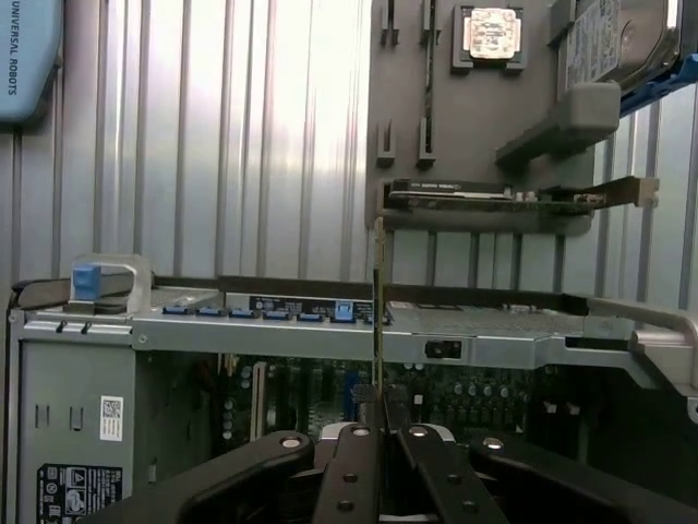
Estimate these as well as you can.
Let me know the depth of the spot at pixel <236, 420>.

15.3 inches

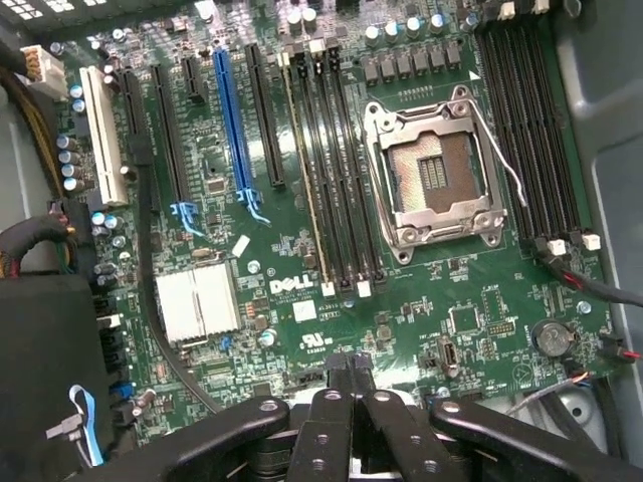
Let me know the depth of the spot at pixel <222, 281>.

9.5 inches

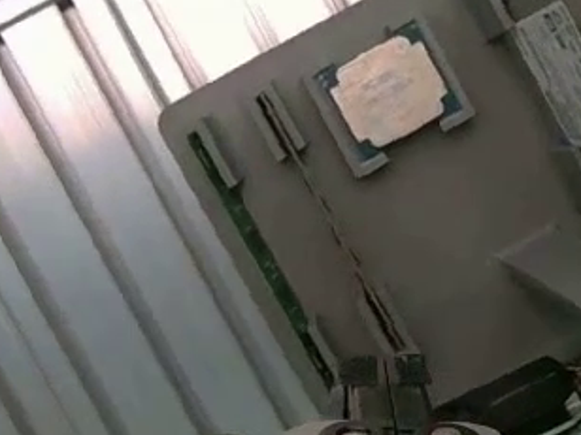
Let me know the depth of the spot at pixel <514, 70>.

13.8 inches

